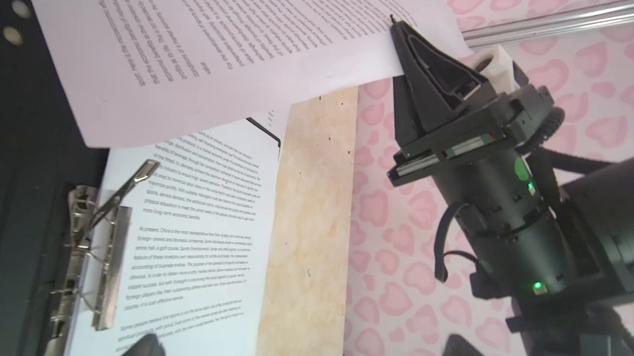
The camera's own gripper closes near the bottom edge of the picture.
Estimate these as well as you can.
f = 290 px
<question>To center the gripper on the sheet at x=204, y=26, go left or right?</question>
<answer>Left</answer>
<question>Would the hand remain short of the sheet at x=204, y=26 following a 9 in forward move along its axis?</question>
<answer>No</answer>
